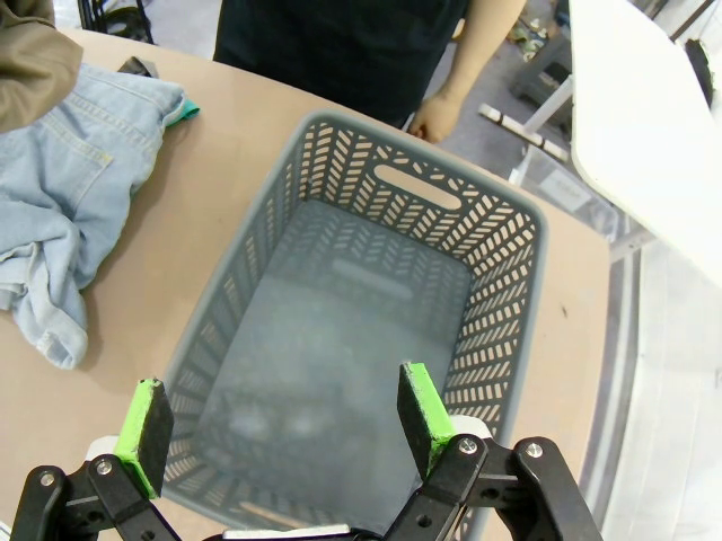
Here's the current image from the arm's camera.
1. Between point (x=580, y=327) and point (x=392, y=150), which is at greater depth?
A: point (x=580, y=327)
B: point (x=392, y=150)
A
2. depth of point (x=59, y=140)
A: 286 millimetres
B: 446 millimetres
A
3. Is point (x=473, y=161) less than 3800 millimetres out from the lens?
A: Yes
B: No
A
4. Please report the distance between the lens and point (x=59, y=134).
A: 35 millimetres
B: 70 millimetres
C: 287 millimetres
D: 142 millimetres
C
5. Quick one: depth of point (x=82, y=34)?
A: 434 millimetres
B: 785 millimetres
A
